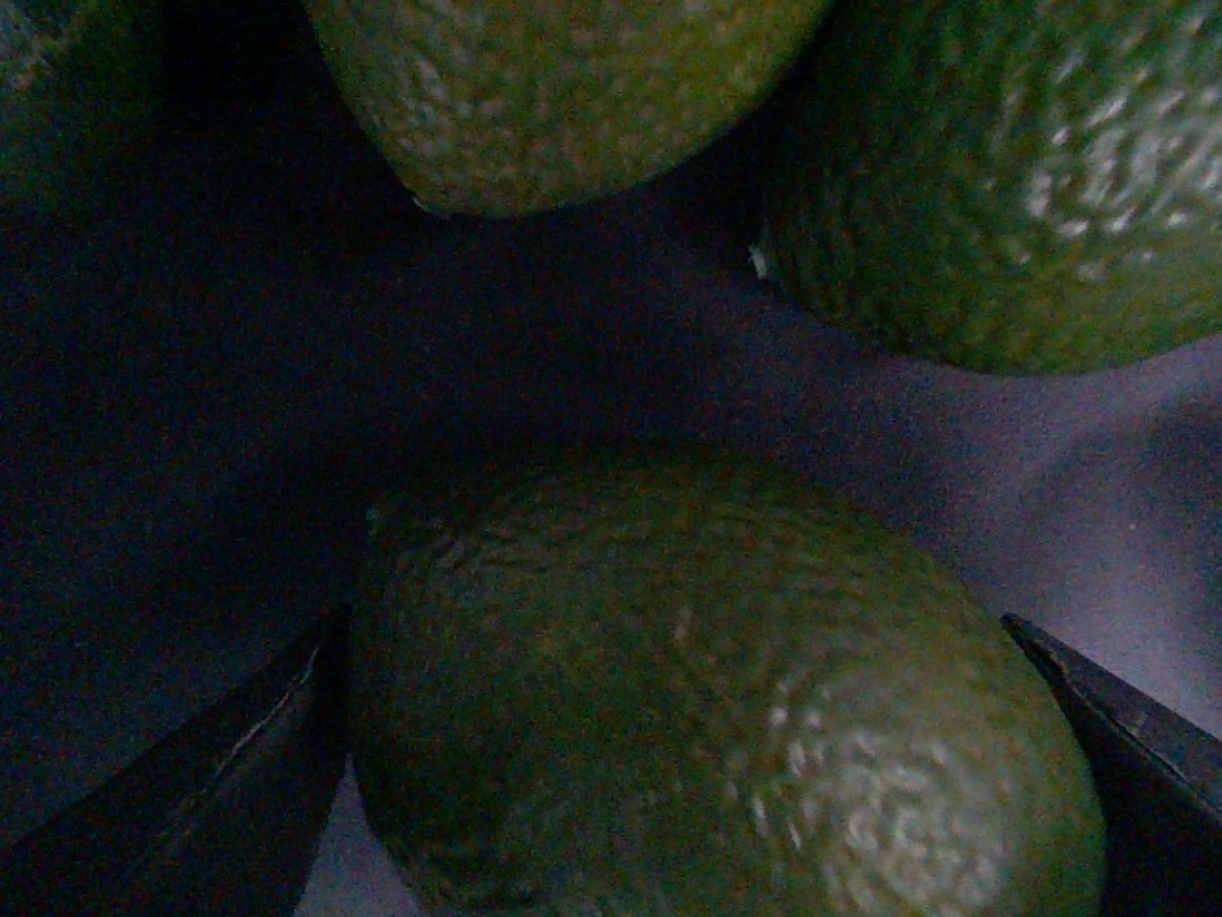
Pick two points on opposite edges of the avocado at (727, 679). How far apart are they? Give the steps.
Actual span ~ 7.0 cm
Endpoints: (352, 679), (1041, 679)
Span in the image = 1041 - 352 = 689 px
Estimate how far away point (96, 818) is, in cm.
6.3
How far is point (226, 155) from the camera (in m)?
0.117
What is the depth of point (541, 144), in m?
0.074
